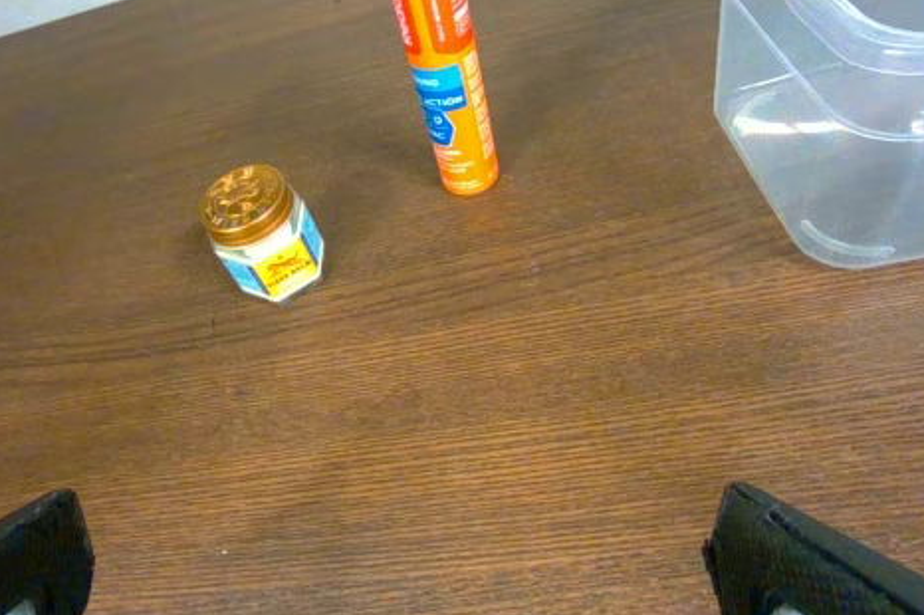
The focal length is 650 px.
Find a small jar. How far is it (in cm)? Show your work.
Pixel: (256, 217)
Opposite edges: (232, 172), (293, 294)
Apparent size = √((293 − 232)² + (294 − 172)²) = 136 px
Real size ≈ 5.9 cm
Distance = focal length × real size / apparent size = 650 × 5.9 / 136 = 28.2 cm
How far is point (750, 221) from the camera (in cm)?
25.6
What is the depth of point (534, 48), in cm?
36.7
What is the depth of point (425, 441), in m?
0.234
